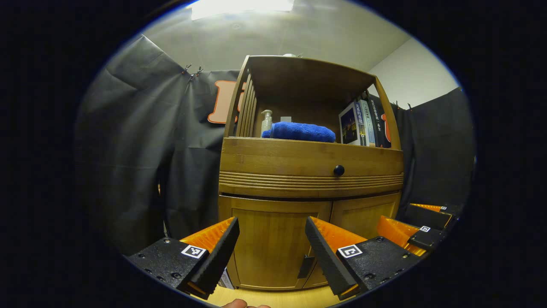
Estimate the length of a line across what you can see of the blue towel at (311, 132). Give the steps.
Actual size ~ 16.7 cm
Edge pixels: (271, 129), (335, 134)
Apparent size = sqrt((335 - 271)**2 + (134 - 129)**2) = 64 px
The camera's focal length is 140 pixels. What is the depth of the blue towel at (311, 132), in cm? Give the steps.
Distance = focal length * actual size / apparent size = 140 * 16.7 / 64 = 36.5 cm
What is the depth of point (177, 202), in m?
0.500
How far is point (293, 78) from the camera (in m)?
0.529
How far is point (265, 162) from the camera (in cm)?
29.3
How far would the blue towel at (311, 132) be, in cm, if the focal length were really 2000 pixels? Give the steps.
Distance = focal length * actual size / apparent size = 2000 * 16.7 / 64 = 521.9 cm
